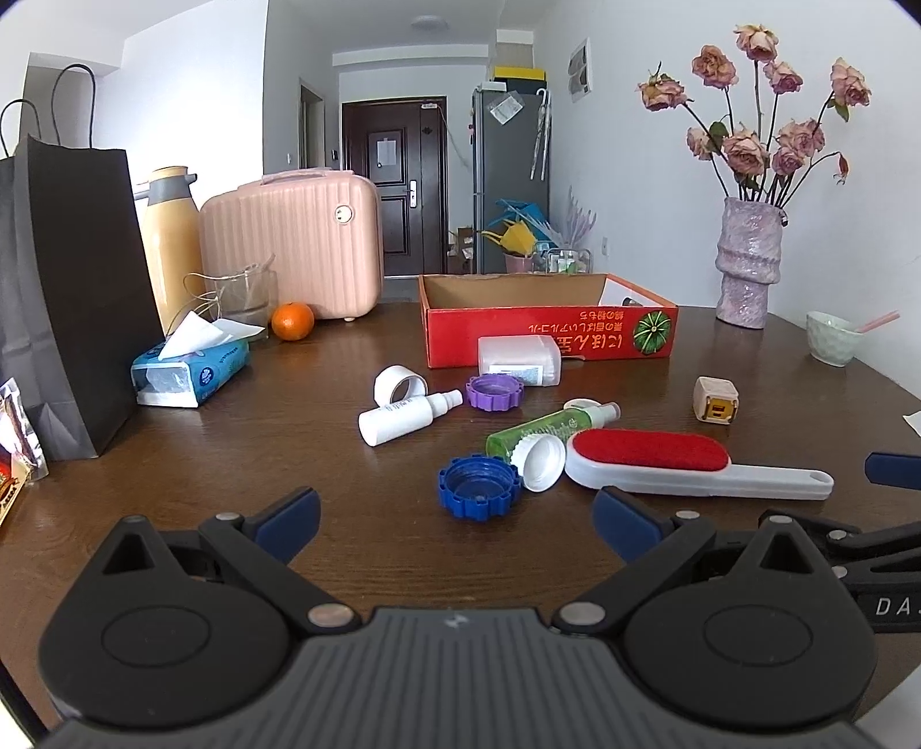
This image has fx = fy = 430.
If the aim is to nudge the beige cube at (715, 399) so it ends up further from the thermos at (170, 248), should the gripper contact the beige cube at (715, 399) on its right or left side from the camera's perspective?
Left
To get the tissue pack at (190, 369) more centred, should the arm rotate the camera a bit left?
Yes
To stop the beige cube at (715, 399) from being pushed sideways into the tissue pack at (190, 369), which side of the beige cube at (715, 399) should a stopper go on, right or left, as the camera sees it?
Left
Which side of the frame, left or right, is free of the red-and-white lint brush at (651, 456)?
Left
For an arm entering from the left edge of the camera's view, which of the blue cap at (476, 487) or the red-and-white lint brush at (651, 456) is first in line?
The blue cap
